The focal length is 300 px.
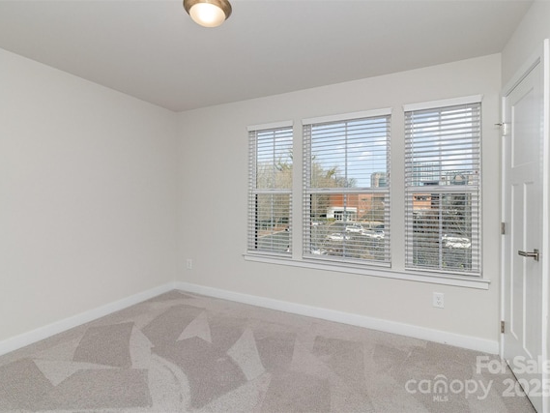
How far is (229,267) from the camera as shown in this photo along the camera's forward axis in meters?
3.82

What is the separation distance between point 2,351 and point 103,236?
128cm

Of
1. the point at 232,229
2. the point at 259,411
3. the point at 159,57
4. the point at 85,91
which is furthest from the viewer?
the point at 232,229

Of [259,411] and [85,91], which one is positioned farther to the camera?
[85,91]

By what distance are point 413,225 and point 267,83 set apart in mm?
2072

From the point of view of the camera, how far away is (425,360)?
242cm

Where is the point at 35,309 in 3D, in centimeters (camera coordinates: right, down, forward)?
(-220, 95, 265)

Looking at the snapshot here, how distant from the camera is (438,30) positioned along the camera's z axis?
2.21 meters

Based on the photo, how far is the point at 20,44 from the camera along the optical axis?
7.67ft

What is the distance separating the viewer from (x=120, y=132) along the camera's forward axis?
3419 millimetres

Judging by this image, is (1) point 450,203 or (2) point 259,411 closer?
(2) point 259,411

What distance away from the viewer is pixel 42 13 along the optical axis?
6.43ft

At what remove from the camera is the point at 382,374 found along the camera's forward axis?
222 cm

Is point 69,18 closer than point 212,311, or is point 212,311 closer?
point 69,18

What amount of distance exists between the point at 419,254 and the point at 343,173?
1092mm

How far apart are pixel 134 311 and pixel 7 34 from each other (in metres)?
2.81

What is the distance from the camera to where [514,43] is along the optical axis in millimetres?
2225

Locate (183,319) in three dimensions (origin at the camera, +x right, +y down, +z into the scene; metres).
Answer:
(-0.99, 1.21, 3.15)

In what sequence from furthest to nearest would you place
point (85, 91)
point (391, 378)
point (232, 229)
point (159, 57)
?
point (232, 229)
point (85, 91)
point (159, 57)
point (391, 378)

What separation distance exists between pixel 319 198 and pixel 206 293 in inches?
78.4

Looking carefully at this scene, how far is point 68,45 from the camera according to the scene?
2371 millimetres

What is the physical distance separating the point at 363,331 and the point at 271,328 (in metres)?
0.91

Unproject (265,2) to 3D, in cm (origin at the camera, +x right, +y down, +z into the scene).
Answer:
(-6, -129, 187)
